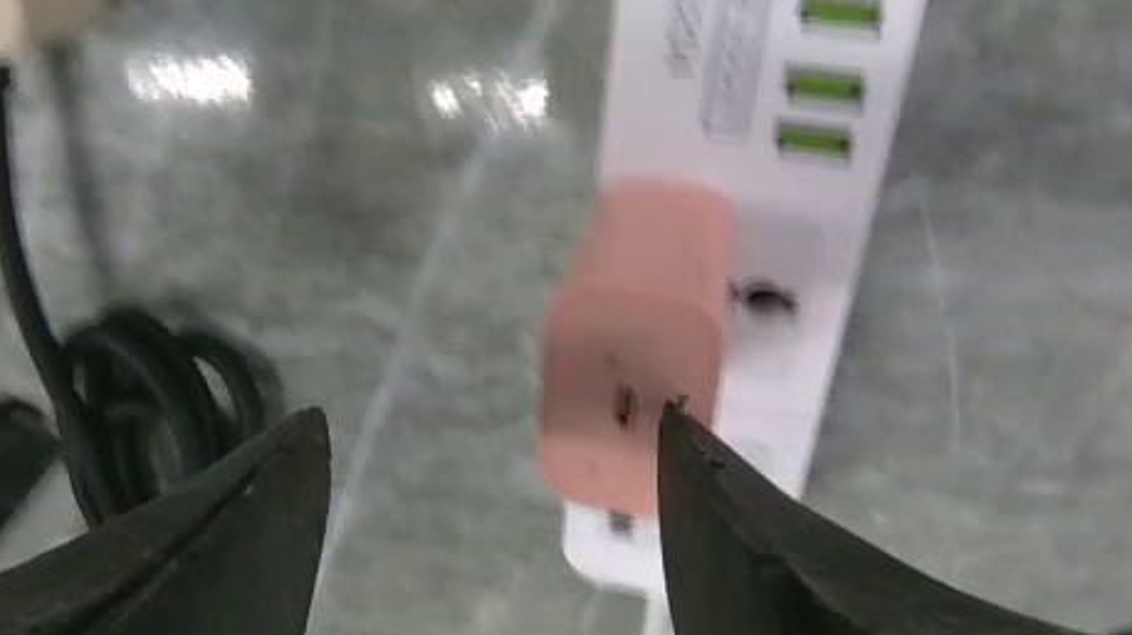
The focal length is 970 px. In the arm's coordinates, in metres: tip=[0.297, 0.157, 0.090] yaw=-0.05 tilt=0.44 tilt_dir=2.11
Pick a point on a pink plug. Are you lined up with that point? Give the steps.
Pink plug: at (633, 342)
Spot straight below the gripper: (594, 224)
Error right in the picture ≈ 0.021 m
Error up in the picture ≈ 0.016 m (as if seen from straight overhead; perspective puts the point's pixel below the landing spot)
Picture right, in the arm's axes = (cos(yaw), sin(yaw)) = (cos(-0.05), sin(-0.05)) = (0.999, -0.050)
Picture up, in the arm's axes = (-sin(yaw), cos(yaw)) = (0.050, 0.999)
Move = error right × picture right + error up × picture up = 0.021 × (0.999, -0.050) + 0.016 × (0.050, 0.999) = (0.022, 0.015) m
New position = tip + move = (0.297, 0.157) + (0.022, 0.015) = (0.319, 0.172) m
Distance to move = √(0.022² + 0.015²) = 0.027 m
Lined up (within 0.02 m)? 0.027 ≥ 0.02, so no
